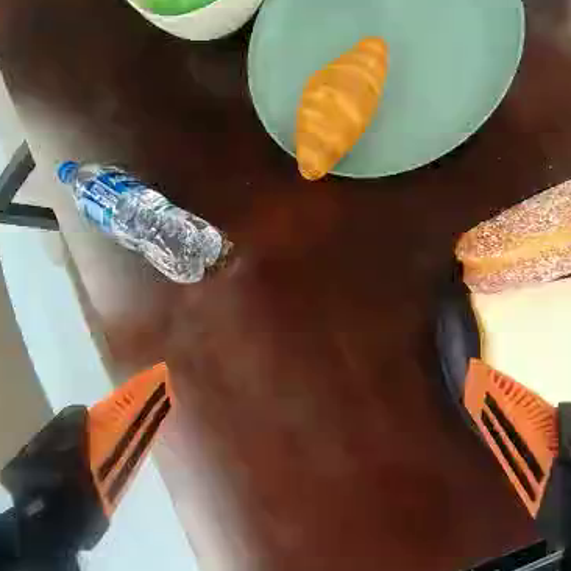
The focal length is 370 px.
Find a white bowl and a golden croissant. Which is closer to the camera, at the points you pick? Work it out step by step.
White bowl: pixel (214, 17), depth ≈ 35.7 cm
Golden croissant: pixel (340, 109), depth ≈ 31.5 cm
Compare the depths: 31.5 < 35.7
Closer: golden croissant
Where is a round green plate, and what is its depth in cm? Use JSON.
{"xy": [465, 41], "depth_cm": 33.9}
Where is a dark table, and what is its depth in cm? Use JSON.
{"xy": [303, 298], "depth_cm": 36.1}
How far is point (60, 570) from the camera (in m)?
0.089
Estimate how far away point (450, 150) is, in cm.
32.5
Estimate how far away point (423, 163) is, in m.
0.331
